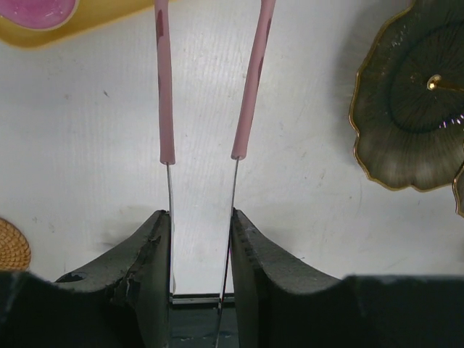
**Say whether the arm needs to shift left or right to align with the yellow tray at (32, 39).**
left

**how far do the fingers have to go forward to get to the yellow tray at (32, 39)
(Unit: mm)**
around 174 millimetres

